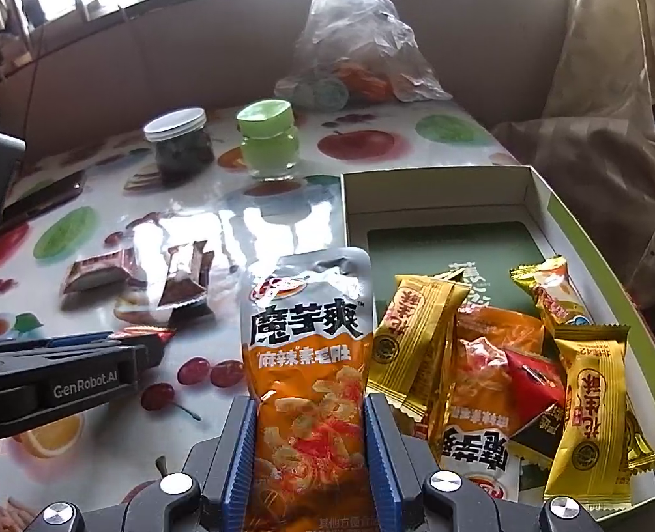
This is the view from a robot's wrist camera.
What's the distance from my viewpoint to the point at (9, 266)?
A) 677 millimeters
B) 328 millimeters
B) 328 millimeters
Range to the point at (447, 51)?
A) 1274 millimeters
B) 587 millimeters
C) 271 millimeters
B) 587 millimeters
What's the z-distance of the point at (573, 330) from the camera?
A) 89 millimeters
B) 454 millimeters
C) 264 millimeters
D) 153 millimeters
D) 153 millimeters
